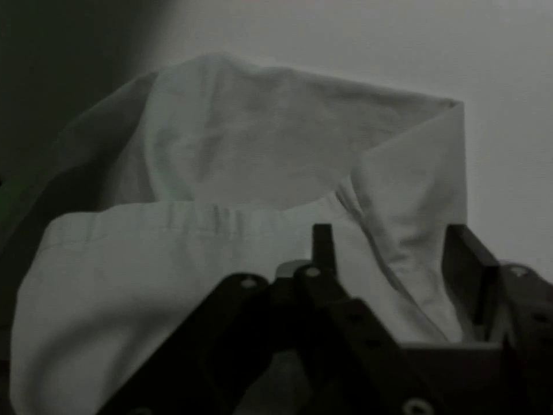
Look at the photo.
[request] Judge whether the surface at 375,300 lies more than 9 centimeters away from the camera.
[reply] Yes
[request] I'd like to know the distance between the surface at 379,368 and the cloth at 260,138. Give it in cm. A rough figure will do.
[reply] 13 centimeters
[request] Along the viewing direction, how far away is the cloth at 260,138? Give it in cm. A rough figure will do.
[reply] 19 centimeters
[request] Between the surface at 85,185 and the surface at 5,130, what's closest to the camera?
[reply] The surface at 85,185
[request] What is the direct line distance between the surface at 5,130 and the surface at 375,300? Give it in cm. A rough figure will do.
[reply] 26 centimeters
